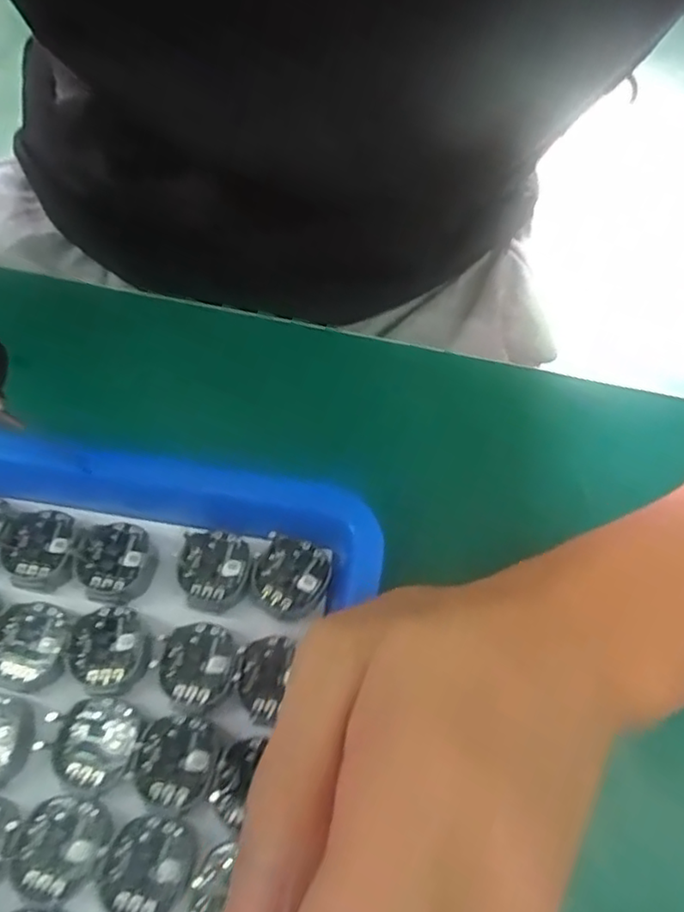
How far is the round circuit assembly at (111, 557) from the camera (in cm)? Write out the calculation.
Edge pixels: (74, 561), (157, 561)
Physical size ≈ 2.9 cm
Size in pixels = 157 − 74 = 83 px
Focal length ≈ 640 px
Distance from the camera = focal length × physical size / size in pixels = 640 × 2.9 / 83 = 22.4 cm
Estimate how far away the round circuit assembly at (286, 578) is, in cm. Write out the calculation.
Edge pixels: (287, 536), (287, 620)
Physical size ≈ 2.9 cm
Size in pixels = 620 − 536 = 84 px
Distance from the camera = focal length × physical size / size in pixels = 640 × 2.9 / 84 = 22.1 cm
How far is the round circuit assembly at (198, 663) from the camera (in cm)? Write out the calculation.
Edge pixels: (198, 622), (198, 715)
Physical size ≈ 3.0 cm
Size in pixels = 715 − 622 = 93 px
Distance from the camera = focal length × physical size / size in pixels = 640 × 3.0 / 93 = 20.6 cm
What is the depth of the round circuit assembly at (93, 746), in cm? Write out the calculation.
Edge pixels: (115, 698), (77, 791)
Physical size ≈ 3.1 cm
Size in pixels = √((115 − 77)² + (791 − 698)²) = 100 px
Distance from the camera = focal length × physical size / size in pixels = 640 × 3.1 / 100 = 19.8 cm
